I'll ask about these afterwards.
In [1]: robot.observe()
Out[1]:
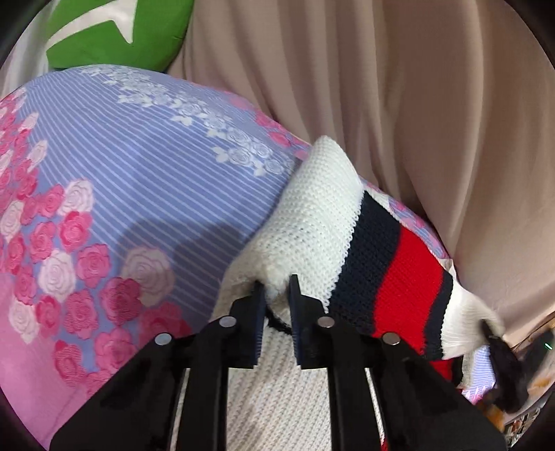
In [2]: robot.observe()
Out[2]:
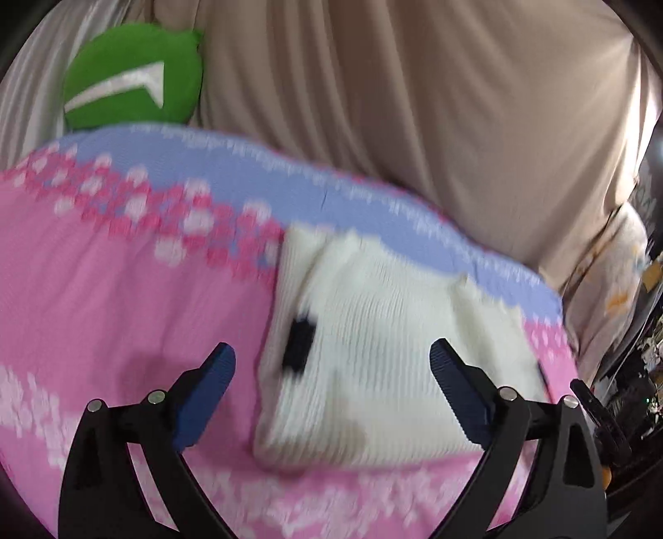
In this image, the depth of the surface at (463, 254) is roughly 510mm.
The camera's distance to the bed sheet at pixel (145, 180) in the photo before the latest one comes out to 139mm.
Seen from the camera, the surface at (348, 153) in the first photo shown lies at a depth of 313mm.
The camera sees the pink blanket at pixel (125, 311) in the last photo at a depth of 163mm.
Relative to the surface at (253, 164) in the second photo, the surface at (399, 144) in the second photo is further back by 98mm.
